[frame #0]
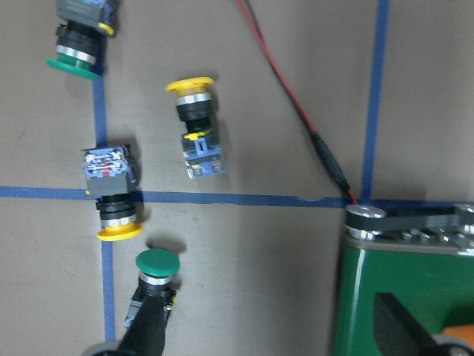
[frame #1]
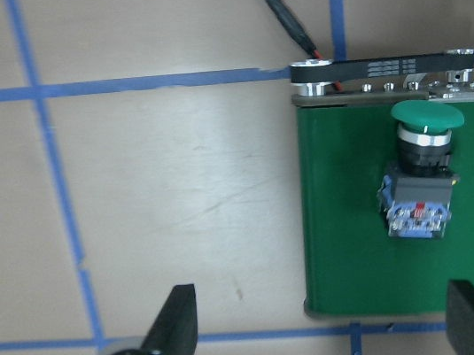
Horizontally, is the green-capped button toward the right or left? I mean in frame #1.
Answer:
right
